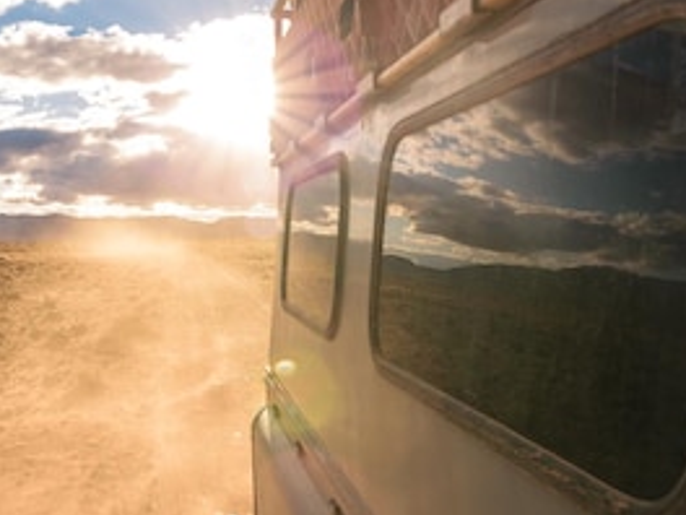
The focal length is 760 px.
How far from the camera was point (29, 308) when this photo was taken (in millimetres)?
19335

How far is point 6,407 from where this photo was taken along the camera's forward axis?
31.1ft

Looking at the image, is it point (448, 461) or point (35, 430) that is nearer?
point (448, 461)

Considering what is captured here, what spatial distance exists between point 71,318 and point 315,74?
15.7 meters

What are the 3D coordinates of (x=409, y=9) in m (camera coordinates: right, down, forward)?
(0.17, -0.70, 2.20)

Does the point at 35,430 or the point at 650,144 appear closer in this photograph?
the point at 650,144

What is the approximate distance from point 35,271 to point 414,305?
108 feet

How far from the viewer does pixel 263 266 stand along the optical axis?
40510mm

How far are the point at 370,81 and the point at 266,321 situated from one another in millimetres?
15666

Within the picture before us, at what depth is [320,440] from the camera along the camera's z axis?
303 centimetres

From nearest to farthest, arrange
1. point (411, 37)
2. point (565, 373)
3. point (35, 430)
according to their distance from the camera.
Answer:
1. point (565, 373)
2. point (411, 37)
3. point (35, 430)

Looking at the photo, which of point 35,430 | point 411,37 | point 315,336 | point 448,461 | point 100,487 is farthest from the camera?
point 35,430

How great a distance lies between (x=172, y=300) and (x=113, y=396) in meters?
12.0

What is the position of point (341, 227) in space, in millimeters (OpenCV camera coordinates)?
(-21, -115, 2944)

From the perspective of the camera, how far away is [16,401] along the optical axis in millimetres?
9755

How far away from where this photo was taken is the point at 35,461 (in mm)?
7537

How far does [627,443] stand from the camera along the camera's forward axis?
47.4 inches

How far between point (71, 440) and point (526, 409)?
25.6ft

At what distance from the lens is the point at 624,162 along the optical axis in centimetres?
123

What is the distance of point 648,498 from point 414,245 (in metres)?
1.11

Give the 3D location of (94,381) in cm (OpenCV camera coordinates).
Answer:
(-378, 187, 1111)

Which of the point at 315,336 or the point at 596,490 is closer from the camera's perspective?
the point at 596,490

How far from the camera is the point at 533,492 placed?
140cm
